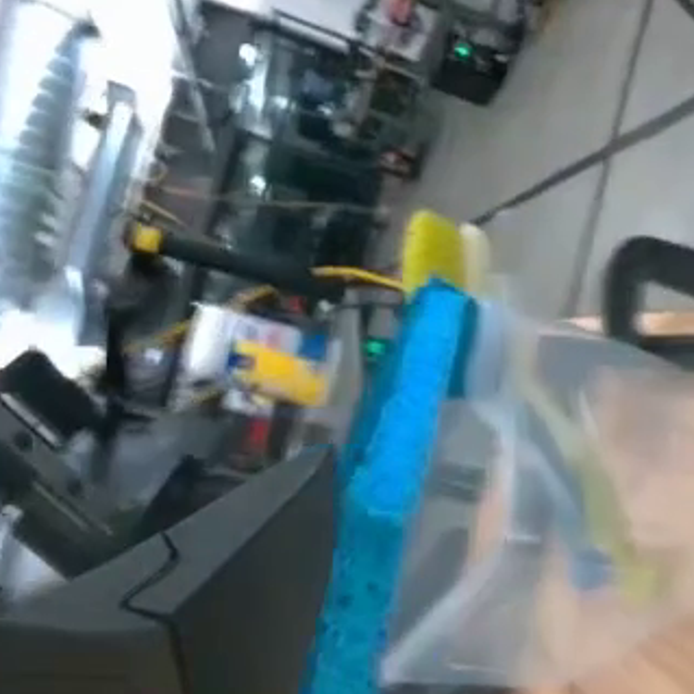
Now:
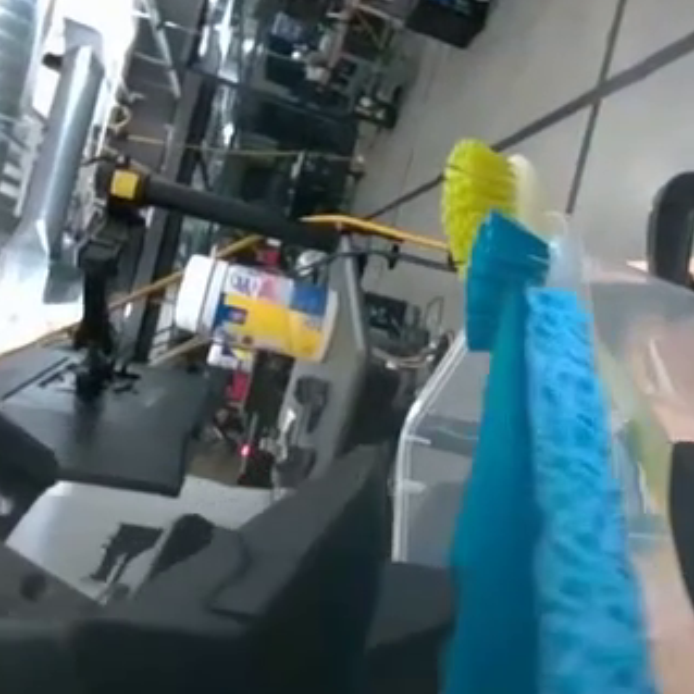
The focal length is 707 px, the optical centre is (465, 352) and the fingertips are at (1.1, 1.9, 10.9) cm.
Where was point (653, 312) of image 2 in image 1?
[589, 364]
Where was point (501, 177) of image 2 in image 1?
[449, 244]
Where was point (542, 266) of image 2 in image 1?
[473, 325]
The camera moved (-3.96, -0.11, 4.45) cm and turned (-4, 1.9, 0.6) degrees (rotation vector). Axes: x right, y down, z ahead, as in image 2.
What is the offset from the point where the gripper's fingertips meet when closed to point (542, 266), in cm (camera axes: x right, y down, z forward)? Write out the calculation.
Match in image 1: (473, 325)
Lens distortion: small
With the camera's turn undone = (473, 325) rotated by (4, -1.9, -0.6) degrees = (449, 275)
Parallax in x = 449 - 542 = -93 px
Pixels from centre = 449 - 465 = -16 px
Depth = (focal length × move right - pixels from centre × move ahead) / parallax = (707 × (-3.96) - (-16) × 4.45) / (-93) = (-2799.72 - (-71.2)) / (-93) = -2728.52 / (-93) = 29.3 cm
Right of the camera = (x - centre x) × depth / focal length = (542 - 465) × 29.3 / 707 = 3.2 cm
Down from the camera = (y - centre y) × depth / focal length = (266 - 352) × 29.3 / 707 = -3.6 cm
Offset = (right, down, depth) - fingertips = (3.2, -3.6, 29.3) - (1.1, 1.9, 10.9) = (2.1, -5.5, 18.4) cm
Between the fingers? no
